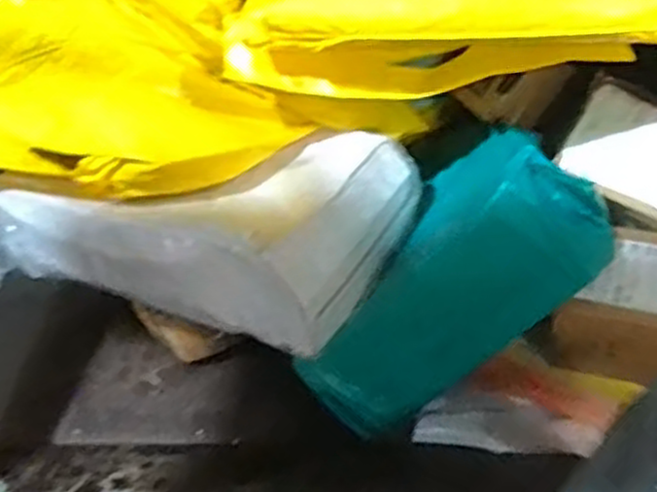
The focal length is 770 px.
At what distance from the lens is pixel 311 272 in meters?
0.551

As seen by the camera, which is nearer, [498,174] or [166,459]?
[498,174]

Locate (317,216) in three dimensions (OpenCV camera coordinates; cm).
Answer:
(-0.4, -2.0, 55.5)

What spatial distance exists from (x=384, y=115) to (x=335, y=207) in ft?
0.398

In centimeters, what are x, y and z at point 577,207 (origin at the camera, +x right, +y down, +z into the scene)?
(19.2, -3.0, 56.3)

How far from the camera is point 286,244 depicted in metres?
0.543

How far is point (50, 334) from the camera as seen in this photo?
89.2cm

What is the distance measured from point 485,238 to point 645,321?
0.145 metres

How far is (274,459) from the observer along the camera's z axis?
71.5cm

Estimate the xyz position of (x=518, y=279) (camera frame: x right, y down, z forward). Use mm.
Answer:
(147, 26, 569)

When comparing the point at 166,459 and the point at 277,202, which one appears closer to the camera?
the point at 277,202

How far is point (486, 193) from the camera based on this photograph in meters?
0.545

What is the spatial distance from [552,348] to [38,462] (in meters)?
0.482

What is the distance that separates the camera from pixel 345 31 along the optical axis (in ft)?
1.690

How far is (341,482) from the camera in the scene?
66.6cm

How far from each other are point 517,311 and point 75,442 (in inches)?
18.26

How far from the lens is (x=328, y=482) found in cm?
67.0

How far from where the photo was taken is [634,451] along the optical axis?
0.412 meters

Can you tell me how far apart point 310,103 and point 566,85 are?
255 millimetres

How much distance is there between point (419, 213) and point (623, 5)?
0.237 m
